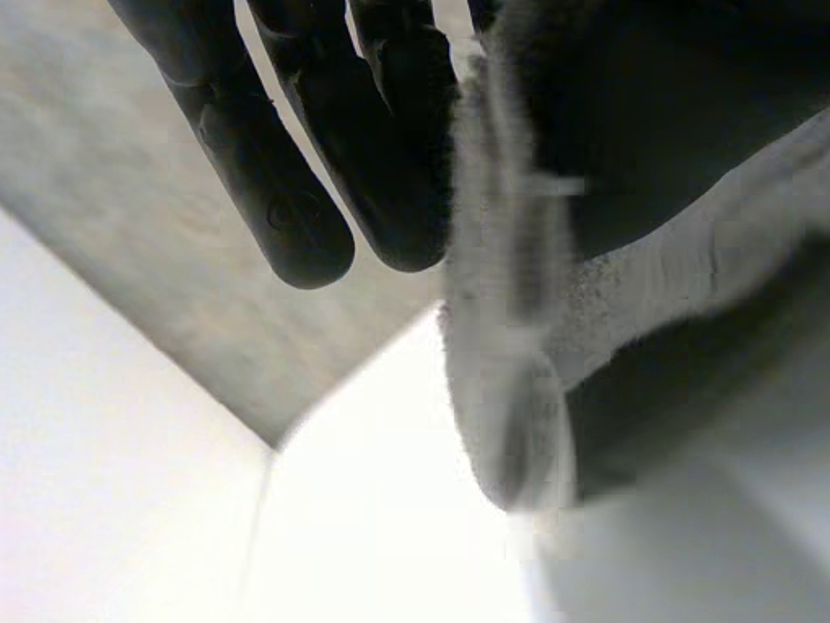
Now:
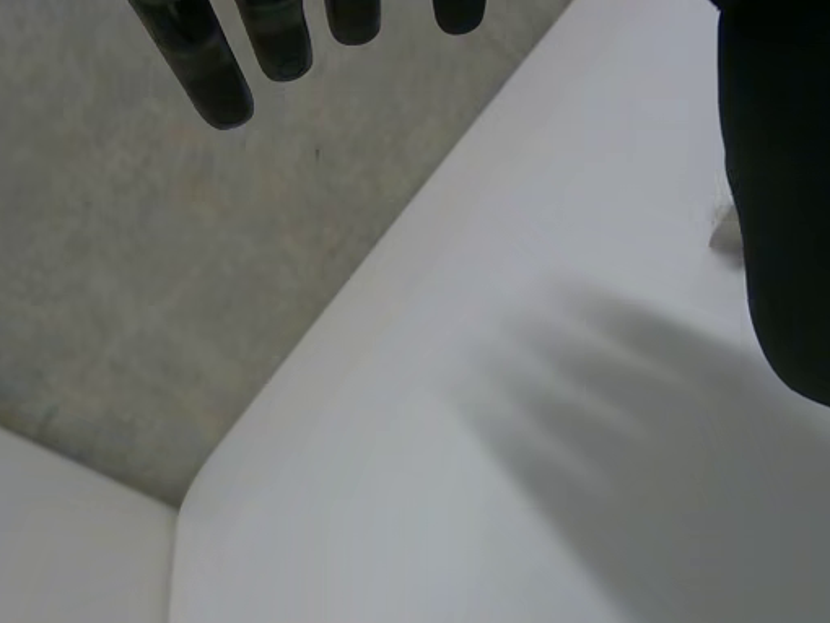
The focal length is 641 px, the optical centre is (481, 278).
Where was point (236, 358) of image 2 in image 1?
[359, 321]
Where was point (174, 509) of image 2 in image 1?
[271, 447]
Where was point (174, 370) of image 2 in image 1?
[302, 319]
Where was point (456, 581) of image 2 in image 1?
[579, 577]
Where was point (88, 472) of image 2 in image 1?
[208, 395]
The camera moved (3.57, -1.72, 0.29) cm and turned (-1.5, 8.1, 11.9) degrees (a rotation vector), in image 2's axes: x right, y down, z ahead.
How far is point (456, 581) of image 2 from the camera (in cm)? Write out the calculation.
Same point in image 1: (579, 577)
Lens distortion: small
Corrected for the turn = (579, 577) rotated by (1.5, -8.1, -11.9) degrees = (544, 535)
Parallax in x = 544 - 456 = 88 px
Pixels from centre = 544 - 481 = 63 px
Depth = (focal length * move right - pixels from centre * move ahead) / parallax = (641 * 3.57 - 63 * 0.29) / 88 = (2288.37 - 18.27) / 88 = 2270.1 / 88 = 25.8 cm
